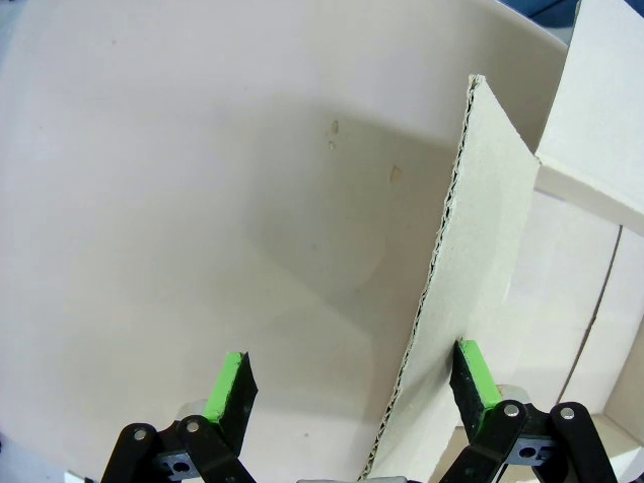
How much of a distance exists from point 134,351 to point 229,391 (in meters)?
0.22

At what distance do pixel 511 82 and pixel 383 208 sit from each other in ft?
0.54

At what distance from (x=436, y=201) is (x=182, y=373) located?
25.7 cm

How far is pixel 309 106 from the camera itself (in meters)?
0.26

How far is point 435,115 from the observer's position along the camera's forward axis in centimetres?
27.0

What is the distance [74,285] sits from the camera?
0.26 metres

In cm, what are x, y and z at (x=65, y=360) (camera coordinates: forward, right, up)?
(27.3, -24.0, -11.1)

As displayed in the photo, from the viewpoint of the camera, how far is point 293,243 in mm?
277

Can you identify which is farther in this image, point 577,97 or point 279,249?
point 279,249

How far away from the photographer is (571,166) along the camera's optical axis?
183 mm

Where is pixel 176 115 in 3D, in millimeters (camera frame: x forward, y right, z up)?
(248, -107, 94)

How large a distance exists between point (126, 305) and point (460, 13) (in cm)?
37.2

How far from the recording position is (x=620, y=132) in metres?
0.17

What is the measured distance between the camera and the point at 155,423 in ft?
0.97

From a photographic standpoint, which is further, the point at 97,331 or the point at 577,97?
the point at 97,331

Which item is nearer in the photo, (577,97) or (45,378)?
(577,97)

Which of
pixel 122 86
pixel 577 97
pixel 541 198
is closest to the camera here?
pixel 577 97

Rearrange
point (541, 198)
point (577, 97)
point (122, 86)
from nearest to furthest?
point (577, 97)
point (122, 86)
point (541, 198)

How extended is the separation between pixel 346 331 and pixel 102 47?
12.16 inches

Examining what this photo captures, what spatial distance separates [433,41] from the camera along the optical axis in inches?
10.16

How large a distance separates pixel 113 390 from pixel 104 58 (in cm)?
28.8

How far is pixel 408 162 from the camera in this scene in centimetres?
27.5

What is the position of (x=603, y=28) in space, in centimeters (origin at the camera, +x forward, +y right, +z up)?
(14.5, 16.9, 12.8)
